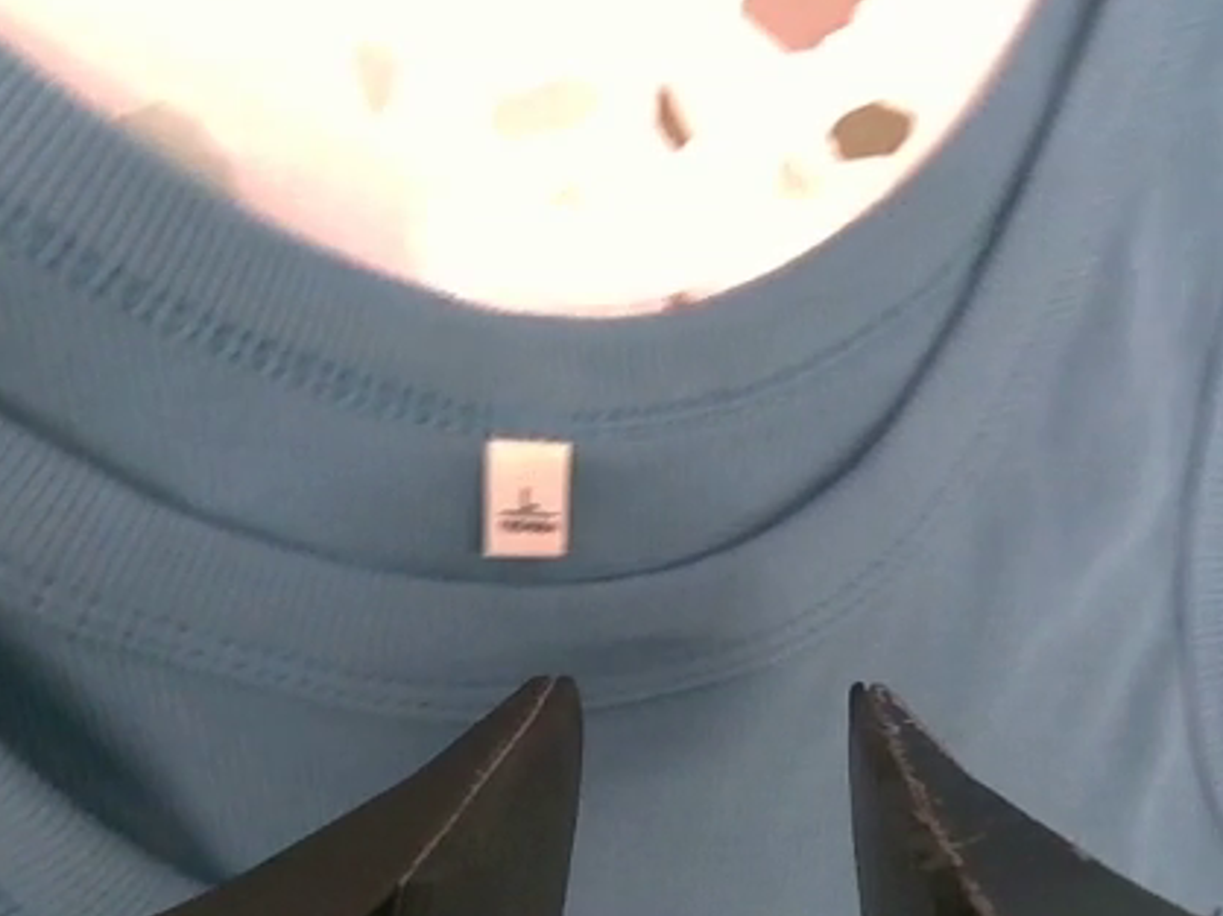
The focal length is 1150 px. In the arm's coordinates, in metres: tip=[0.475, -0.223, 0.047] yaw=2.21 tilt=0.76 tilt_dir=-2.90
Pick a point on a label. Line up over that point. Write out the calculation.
Label: pixel (525, 472)
Spot straight below the gripper: (653, 646)
Error right in the image ≈ -0.019 m
Error up in the image ≈ 0.028 m
Image right, in the arm's axes = (cos(yaw), sin(yaw)) = (cos(2.21), sin(2.21)) = (-0.597, 0.803)
Image up, in the arm's axes = (-sin(yaw), cos(yaw)) = (-0.803, -0.597)
Move = error right · image right + error up · image up = -0.019 · (-0.597, 0.803) + 0.028 · (-0.803, -0.597) = (-0.011, -0.032) m
Goal = tip + move = (0.475, -0.223) + (-0.011, -0.032) = (0.464, -0.255) m
Length of the move = √((-0.011)² + (-0.032)²) = 0.034 m
Lined up already (within 0.02 m)? 0.034 ≥ 0.02, so no
